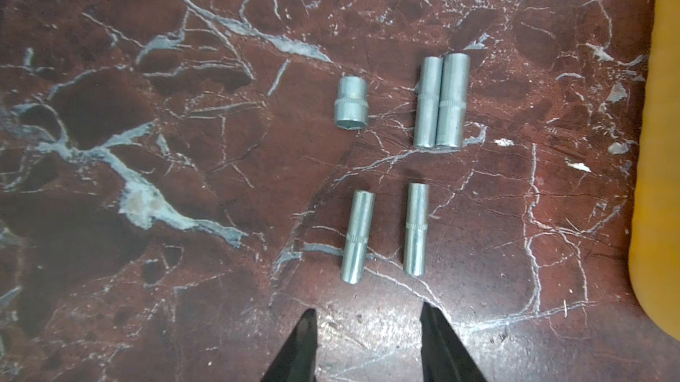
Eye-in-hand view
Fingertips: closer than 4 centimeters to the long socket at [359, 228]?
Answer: no
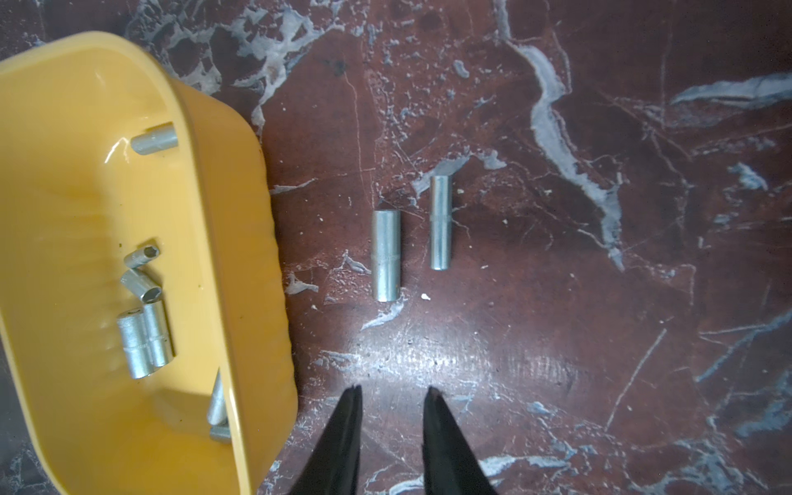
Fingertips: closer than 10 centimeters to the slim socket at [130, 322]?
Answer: no
